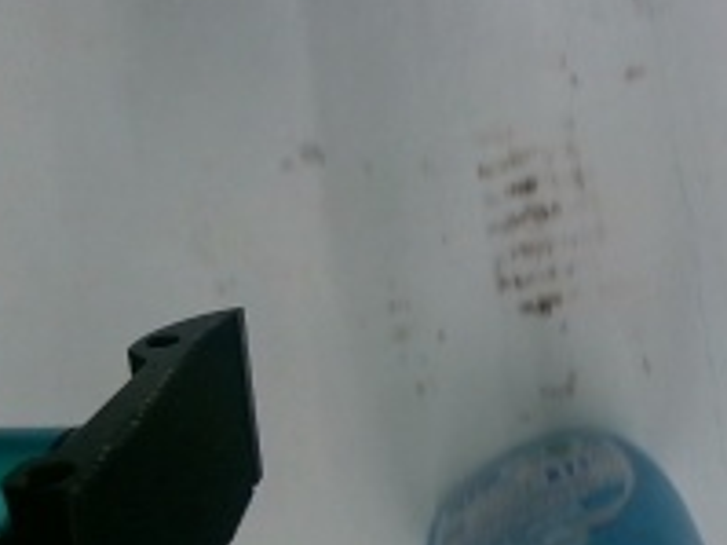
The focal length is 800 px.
Is it more than 20 centimeters from the camera to the spot at <487, 283>?
yes
Find the distance between the spot at <630, 265> and the spot at <487, 283>. Give it in centimeters. A rough figure will do.
6
What is the true 3D distance from the spot at <436, 235> to the spot at <469, 82> in centimeters? A rough figure will do.
6
Give me the depth of the spot at <655, 38>. Give it in centimeters. A rough figure will do.
29
